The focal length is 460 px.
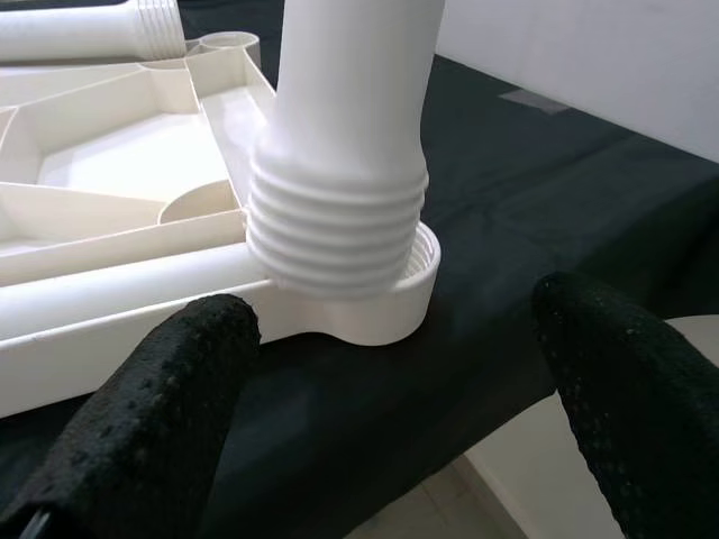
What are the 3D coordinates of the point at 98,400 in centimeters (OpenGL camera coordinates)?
(-3.6, -1.8, -6.2)

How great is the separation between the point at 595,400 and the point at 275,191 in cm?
10.2

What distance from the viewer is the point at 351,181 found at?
0.132m

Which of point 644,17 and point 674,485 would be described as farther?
point 644,17

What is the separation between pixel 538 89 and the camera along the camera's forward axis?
0.435m

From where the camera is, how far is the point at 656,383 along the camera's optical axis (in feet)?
0.209

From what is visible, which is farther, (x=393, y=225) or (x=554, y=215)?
(x=554, y=215)

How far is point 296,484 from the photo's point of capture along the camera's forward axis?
16.1 cm

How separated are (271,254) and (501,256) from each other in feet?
0.465

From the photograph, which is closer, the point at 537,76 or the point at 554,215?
the point at 554,215

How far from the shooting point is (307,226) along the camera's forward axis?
141mm

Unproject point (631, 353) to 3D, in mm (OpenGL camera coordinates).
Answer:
(40, -13, -69)

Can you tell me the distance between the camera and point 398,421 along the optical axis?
0.183 meters

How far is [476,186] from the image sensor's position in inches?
12.16

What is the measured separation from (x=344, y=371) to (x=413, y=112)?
0.101 m

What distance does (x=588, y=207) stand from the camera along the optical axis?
0.967 feet

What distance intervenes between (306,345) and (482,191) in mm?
176

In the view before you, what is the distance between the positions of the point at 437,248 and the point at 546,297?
3.29 inches

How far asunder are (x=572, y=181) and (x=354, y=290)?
0.745ft

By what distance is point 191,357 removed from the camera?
2.74 inches

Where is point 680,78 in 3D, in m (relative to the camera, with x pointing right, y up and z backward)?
(0.231, 0.139, -0.335)

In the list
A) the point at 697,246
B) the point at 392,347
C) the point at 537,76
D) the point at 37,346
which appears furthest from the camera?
the point at 537,76

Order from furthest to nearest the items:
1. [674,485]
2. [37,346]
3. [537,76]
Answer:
[537,76], [37,346], [674,485]
